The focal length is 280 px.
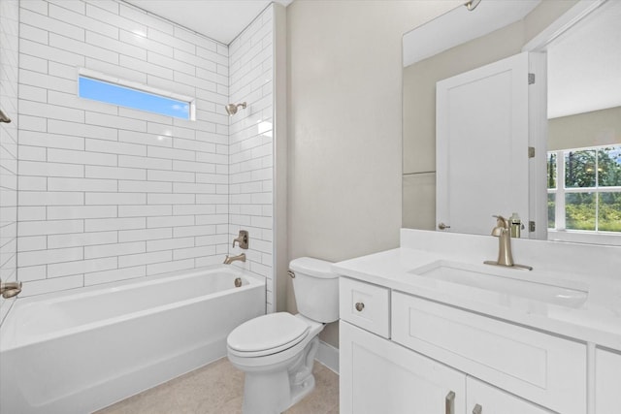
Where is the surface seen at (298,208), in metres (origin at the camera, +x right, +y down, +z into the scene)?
(-0.10, 0.02, 2.23)

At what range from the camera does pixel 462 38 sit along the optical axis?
130cm

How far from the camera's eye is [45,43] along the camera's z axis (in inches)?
77.2

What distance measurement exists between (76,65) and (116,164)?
760 millimetres

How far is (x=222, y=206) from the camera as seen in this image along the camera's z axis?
2863 mm

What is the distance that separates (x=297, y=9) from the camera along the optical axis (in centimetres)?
220

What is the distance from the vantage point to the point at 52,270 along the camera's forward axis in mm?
1992

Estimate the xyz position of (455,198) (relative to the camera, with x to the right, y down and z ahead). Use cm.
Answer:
(69, -4, 132)

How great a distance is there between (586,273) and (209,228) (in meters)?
2.67

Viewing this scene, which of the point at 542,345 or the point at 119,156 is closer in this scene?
the point at 542,345

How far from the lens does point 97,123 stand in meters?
2.17

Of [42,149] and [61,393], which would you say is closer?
[61,393]

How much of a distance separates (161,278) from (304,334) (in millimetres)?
1524

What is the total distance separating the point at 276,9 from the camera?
2.24 m

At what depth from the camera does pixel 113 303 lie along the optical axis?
2.14 metres

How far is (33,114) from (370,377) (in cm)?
264

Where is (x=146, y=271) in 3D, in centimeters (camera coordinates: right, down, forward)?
(-142, 56, 240)

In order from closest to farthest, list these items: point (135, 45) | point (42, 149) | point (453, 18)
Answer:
point (453, 18), point (42, 149), point (135, 45)

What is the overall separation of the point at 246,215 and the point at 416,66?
1820mm

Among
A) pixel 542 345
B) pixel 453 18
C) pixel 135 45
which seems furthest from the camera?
pixel 135 45

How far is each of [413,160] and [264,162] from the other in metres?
1.30

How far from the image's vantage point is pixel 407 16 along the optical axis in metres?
1.50

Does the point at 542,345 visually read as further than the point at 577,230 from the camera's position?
No
